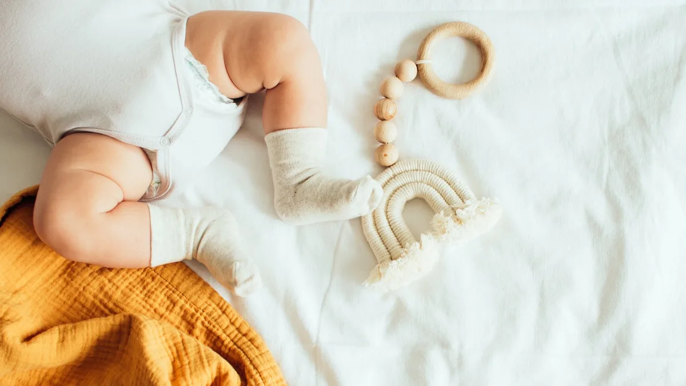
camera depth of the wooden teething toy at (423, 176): 642 millimetres
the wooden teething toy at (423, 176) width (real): 112 millimetres
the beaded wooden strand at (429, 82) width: 62 millimetres
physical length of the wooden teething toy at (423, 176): 223 millimetres
